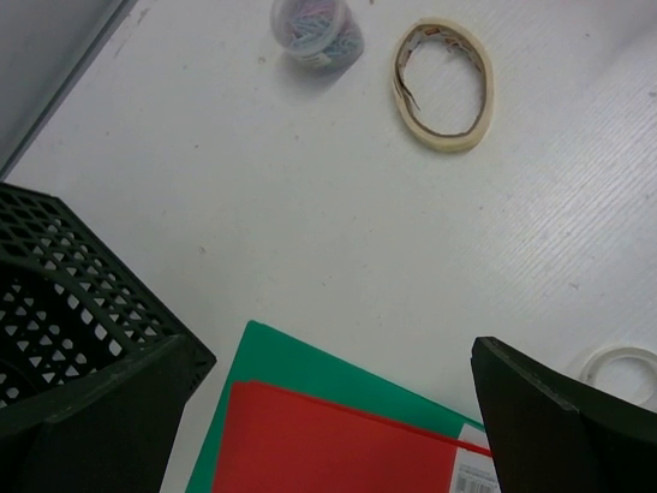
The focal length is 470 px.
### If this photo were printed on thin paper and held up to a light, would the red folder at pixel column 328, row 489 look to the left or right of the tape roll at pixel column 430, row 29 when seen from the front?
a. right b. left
b. left

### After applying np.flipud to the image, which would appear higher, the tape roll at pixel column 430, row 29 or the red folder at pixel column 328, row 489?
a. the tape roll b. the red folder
b. the red folder

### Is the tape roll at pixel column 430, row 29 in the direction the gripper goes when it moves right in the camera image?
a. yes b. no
a. yes

